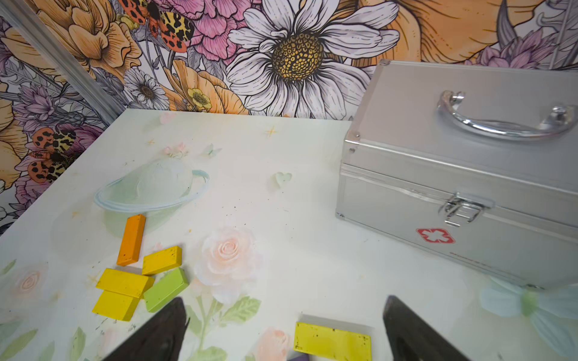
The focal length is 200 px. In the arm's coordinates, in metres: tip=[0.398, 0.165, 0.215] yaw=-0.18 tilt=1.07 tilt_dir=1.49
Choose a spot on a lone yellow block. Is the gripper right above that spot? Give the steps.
Lone yellow block: pixel (333, 340)
Going straight down, the gripper lands at: (311, 323)
Error right in the image: about 0.024 m
Error up in the image: about -0.016 m
Image right, in the arm's axes = (cos(yaw), sin(yaw)) = (cos(-0.18), sin(-0.18)) = (0.984, -0.179)
Image up, in the arm's axes = (-sin(yaw), cos(yaw)) = (0.179, 0.984)
Move = error right * image right + error up * image up = 0.024 * (0.984, -0.179) + (-0.016) * (0.179, 0.984) = (0.021, -0.020) m
Target = tip + move = (0.398, 0.165) + (0.021, -0.020) = (0.419, 0.145) m
Distance to move = sqrt(0.021^2 + (-0.020)^2) = 0.029 m
Lined up (within 0.02 m)? 0.029 >= 0.02, so no
